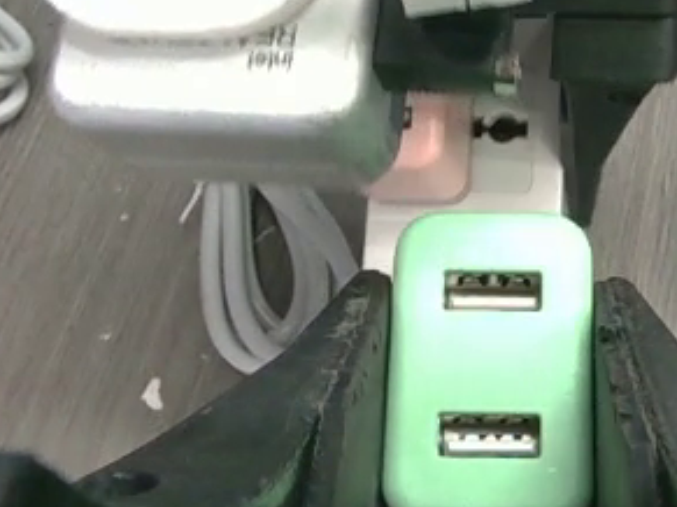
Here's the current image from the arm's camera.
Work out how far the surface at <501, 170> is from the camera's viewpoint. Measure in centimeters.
24.3 centimeters
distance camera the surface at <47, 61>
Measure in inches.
16.0 inches
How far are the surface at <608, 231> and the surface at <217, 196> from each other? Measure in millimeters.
135 millimeters
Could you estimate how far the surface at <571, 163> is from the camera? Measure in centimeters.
23.9 centimeters
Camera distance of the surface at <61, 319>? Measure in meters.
0.358 meters
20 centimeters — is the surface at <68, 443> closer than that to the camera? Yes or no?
no
